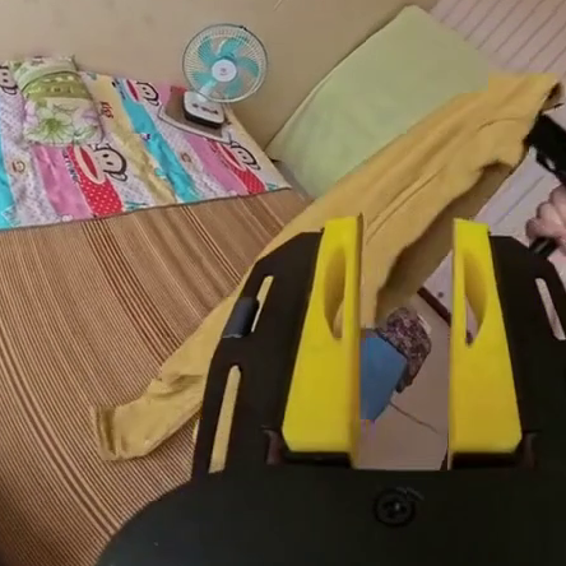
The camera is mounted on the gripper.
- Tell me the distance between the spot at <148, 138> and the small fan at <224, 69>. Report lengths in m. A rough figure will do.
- The distance separating the spot at <148, 138> and the small fan at <224, 69> is roughly 0.4 meters.
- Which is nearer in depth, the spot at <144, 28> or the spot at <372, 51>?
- From the camera's viewpoint, the closer of the spot at <144, 28> and the spot at <372, 51> is the spot at <144, 28>.
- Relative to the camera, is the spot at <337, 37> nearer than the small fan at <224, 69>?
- no
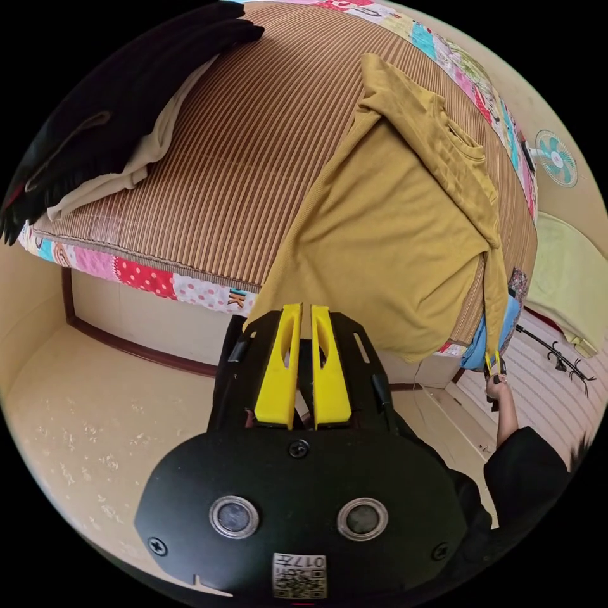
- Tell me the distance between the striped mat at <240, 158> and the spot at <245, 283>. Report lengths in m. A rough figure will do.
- The distance separating the striped mat at <240, 158> and the spot at <245, 283> is roughly 0.2 meters.
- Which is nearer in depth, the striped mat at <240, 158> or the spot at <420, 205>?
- From the camera's viewpoint, the closer of the striped mat at <240, 158> and the spot at <420, 205> is the striped mat at <240, 158>.
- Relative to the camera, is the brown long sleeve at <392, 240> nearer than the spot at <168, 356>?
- yes
